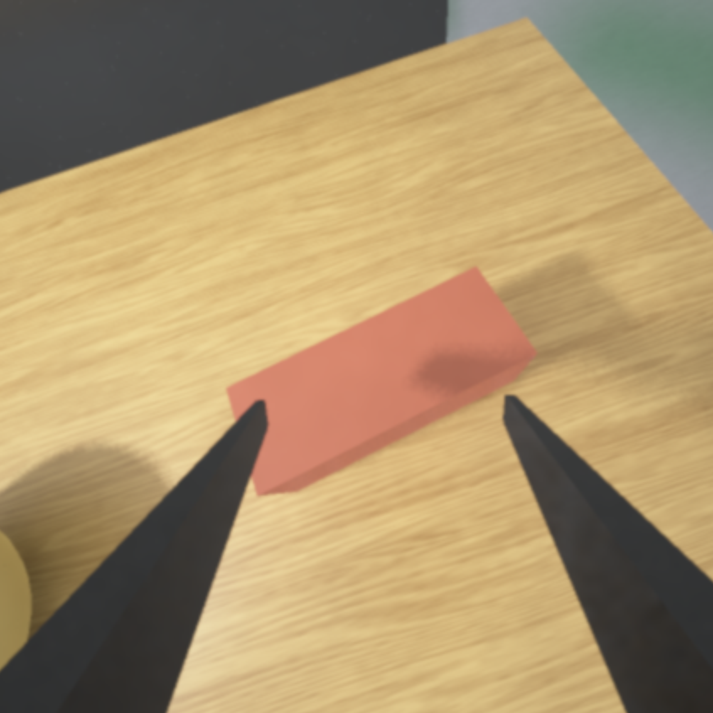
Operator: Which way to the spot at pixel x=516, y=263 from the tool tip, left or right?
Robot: Right.
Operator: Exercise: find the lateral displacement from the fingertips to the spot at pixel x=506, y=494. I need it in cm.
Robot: 6.8 centimeters to the right.
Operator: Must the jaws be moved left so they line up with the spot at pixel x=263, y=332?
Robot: Yes.
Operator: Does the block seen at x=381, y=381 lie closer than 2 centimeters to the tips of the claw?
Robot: No.
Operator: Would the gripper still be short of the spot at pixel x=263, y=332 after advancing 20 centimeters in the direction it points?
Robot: No.
